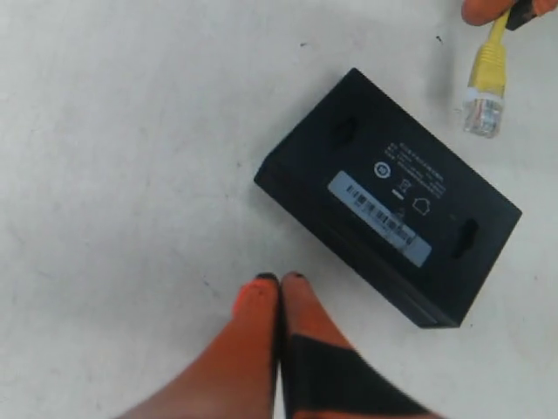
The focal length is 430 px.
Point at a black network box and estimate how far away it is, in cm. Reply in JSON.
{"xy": [369, 181], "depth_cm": 13.8}
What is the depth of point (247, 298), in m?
0.10
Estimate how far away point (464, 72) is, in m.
0.20
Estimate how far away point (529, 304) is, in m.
0.17
